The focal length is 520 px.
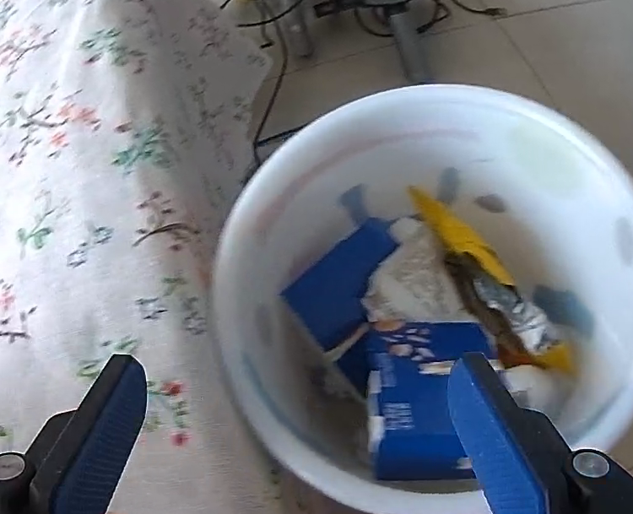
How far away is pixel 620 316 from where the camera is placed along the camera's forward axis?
7.79 inches

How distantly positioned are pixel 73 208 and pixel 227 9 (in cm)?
62.0

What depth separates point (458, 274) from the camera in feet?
0.937

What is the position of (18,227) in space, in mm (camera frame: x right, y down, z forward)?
(-146, -13, 226)

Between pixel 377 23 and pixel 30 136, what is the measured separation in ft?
1.863

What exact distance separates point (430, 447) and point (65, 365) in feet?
0.481

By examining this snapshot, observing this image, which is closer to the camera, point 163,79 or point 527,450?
point 527,450

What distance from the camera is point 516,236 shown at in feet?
0.987

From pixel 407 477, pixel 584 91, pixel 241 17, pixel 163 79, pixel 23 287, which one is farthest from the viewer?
pixel 241 17

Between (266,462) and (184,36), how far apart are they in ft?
1.114

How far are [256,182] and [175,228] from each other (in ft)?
0.137

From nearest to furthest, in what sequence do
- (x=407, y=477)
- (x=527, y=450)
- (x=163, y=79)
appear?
(x=527, y=450)
(x=407, y=477)
(x=163, y=79)

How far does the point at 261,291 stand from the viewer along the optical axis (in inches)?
9.39

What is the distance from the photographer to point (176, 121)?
0.883 ft

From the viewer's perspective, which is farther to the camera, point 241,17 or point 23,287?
point 241,17

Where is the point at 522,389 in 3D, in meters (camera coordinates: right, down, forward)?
(0.110, 0.071, 0.256)

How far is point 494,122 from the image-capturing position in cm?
23.5

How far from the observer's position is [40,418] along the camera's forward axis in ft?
0.598

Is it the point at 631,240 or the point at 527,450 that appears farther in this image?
the point at 631,240

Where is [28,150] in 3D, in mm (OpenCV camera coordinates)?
(-156, -56, 248)

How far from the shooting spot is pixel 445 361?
227 mm

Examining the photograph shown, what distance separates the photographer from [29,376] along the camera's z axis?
0.191m

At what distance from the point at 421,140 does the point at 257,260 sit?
10.3cm
